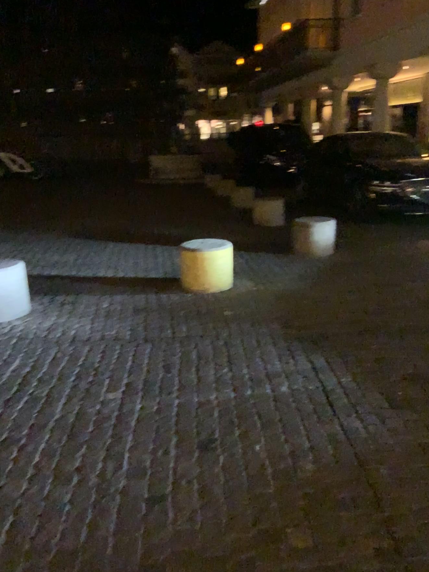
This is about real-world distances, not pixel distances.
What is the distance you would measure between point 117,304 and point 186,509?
270cm

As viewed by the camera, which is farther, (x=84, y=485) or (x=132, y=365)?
(x=132, y=365)

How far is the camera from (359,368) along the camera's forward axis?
3.21 m

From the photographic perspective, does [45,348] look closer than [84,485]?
No

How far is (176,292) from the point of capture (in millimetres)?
4826

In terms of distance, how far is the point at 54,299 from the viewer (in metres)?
4.69

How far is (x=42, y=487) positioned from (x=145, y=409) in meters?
0.71

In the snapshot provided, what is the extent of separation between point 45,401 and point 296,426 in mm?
1363

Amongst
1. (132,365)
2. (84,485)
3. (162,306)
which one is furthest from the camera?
(162,306)

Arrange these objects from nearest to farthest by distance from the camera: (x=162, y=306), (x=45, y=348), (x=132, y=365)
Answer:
(x=132, y=365)
(x=45, y=348)
(x=162, y=306)

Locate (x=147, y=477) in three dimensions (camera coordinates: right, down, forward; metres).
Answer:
(-0.28, 0.81, 2.22)

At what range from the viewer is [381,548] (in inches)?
72.5

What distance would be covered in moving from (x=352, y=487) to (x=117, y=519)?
0.94 m

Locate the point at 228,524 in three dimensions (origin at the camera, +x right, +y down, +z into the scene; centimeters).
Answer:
(5, 89, 196)

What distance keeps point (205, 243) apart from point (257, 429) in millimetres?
2658

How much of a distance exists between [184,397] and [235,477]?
76 centimetres

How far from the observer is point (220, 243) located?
4970mm

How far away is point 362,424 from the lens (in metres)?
2.57

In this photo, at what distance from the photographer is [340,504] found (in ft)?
6.70

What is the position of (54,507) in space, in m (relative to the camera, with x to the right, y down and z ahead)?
(-0.63, 0.87, 2.06)

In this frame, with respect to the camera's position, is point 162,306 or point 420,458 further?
point 162,306

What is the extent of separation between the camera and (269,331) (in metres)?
3.89

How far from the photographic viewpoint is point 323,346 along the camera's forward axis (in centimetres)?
358
